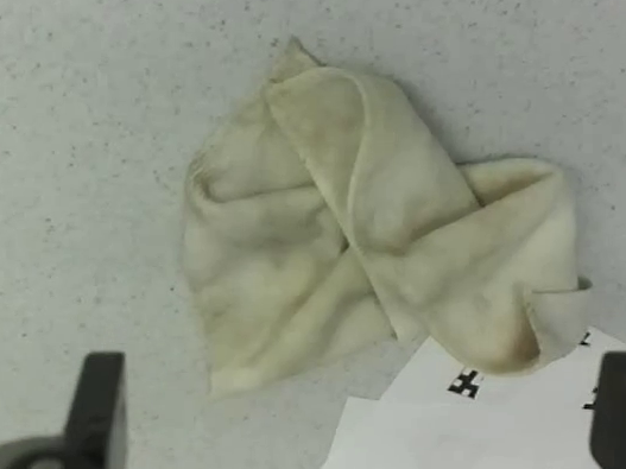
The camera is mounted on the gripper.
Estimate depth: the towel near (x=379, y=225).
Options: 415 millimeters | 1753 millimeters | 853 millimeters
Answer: 415 millimeters
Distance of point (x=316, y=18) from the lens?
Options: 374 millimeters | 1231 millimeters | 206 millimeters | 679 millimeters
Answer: 374 millimeters
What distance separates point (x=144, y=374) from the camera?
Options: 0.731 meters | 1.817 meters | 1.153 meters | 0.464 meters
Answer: 0.464 meters
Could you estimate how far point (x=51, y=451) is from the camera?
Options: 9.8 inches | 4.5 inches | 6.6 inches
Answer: 4.5 inches
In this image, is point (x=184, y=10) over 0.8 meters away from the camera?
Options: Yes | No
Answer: No
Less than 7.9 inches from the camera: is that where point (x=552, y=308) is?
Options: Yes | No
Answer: No
